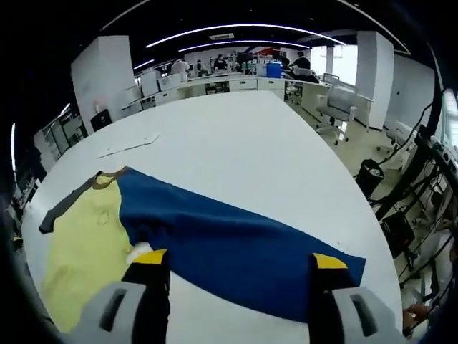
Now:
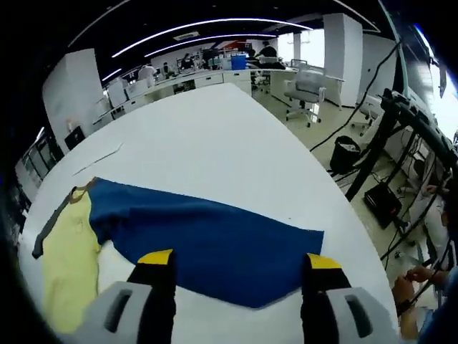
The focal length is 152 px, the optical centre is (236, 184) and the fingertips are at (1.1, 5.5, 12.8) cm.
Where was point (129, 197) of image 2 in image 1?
[171, 198]
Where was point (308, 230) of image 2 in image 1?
[349, 255]
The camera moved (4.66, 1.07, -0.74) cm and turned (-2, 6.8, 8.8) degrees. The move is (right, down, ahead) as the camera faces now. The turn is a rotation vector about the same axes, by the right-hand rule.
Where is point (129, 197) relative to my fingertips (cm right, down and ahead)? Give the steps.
Match in image 1: (171, 198)
Lens distortion: too large to triangulate
Estimated depth ≈ 20.2 cm
Right of the camera ≈ -17.5 cm
Down from the camera ≈ 2.2 cm
From the fingertips = (right, down, depth) - fingertips = (-17.5, 2.2, 20.2) - (1.1, 5.5, 12.8) = (-18.6, -3.3, 7.4) cm
Between the fingers? no
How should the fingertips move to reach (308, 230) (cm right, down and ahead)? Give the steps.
Match in image 1: (349, 255)
Lens distortion: too large to triangulate
Estimated depth ≈ 14.3 cm
Right of the camera ≈ 7.7 cm
Down from the camera ≈ 4.9 cm
From the fingertips = (right, down, depth) - fingertips = (7.7, 4.9, 14.3) - (1.1, 5.5, 12.8) = (6.6, -0.6, 1.5) cm
Between the fingers? no
